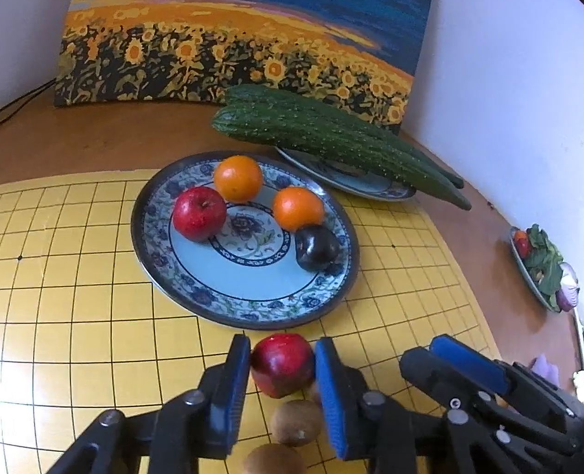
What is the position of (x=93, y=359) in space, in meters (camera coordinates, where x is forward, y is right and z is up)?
(0.103, -0.097, -0.057)

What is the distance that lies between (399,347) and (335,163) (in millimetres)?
193

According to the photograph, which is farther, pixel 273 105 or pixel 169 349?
pixel 273 105

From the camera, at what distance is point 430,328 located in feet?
0.622

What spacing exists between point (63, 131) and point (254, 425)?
1.038ft

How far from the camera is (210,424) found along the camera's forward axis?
64mm

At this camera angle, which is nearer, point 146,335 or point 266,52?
point 146,335

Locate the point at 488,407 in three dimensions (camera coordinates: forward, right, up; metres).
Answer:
(0.077, 0.081, -0.065)

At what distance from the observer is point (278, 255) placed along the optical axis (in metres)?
0.180

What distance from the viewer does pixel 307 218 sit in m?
0.182

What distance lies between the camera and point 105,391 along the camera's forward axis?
0.096m

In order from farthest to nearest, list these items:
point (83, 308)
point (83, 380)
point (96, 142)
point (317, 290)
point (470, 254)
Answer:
point (470, 254), point (96, 142), point (317, 290), point (83, 308), point (83, 380)

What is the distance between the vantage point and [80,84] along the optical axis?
0.230 meters

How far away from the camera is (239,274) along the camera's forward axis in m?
0.161

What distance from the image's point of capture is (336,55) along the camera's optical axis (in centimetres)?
32.4

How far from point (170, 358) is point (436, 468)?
12.3 centimetres

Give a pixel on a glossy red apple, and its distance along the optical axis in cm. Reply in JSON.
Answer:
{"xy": [281, 365], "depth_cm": 10.9}

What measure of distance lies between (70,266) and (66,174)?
0.099m
